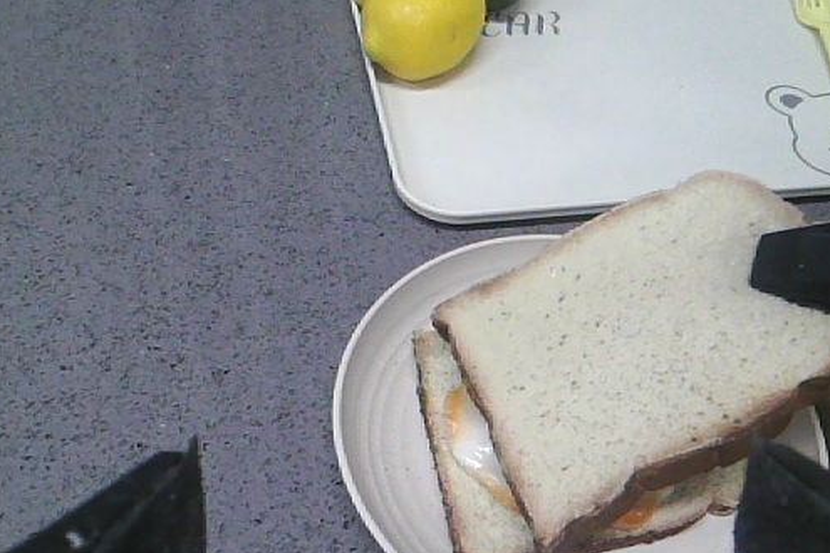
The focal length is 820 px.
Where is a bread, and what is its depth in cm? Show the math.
Location: (624, 361)
Endpoints: (582, 226), (716, 466)
Size in pixels = √((716 − 582)² + (466 − 226)²) = 275 px
Actual size ≈ 10.7 cm
Depth = focal length × actual size / size in pixels = 820 × 10.7 / 275 = 31.9 cm
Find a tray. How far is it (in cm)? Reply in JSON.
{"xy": [636, 72], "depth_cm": 54.2}
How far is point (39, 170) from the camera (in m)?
0.427
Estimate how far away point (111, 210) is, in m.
0.414
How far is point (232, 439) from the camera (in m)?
0.335
